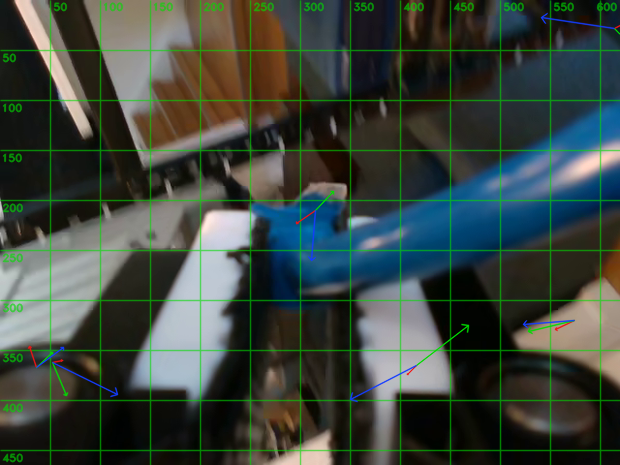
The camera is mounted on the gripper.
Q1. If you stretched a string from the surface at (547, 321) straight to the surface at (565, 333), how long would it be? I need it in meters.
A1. 0.06 m.

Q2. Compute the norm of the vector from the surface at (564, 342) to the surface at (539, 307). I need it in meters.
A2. 0.14 m.

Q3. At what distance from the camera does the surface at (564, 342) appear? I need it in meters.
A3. 1.74 m.

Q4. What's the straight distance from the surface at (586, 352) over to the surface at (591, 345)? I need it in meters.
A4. 0.03 m.

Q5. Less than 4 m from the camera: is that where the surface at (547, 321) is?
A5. Yes.

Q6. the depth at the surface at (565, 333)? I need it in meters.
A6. 1.76 m.

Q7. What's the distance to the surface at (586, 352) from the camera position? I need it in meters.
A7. 1.73 m.

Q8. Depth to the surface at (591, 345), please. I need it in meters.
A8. 1.74 m.

